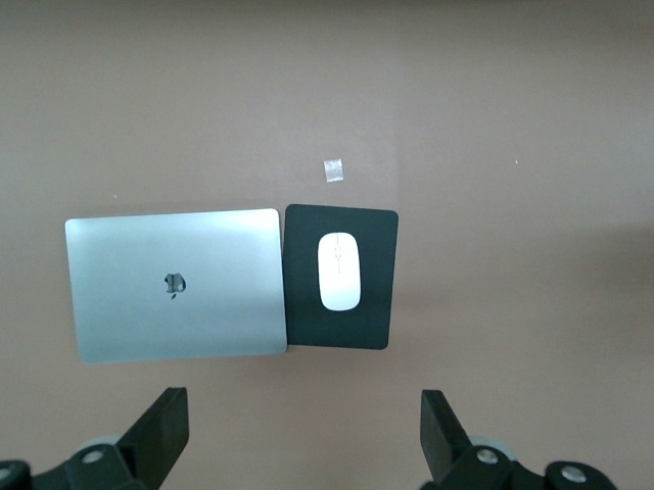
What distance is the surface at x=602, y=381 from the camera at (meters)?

0.599 m

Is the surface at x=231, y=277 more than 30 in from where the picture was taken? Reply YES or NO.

NO

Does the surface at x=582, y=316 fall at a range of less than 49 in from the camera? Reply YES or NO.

YES

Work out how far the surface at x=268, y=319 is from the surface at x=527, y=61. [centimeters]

51.8 cm

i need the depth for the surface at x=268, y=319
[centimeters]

56.8 cm

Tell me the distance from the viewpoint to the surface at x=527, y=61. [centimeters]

55.3 cm

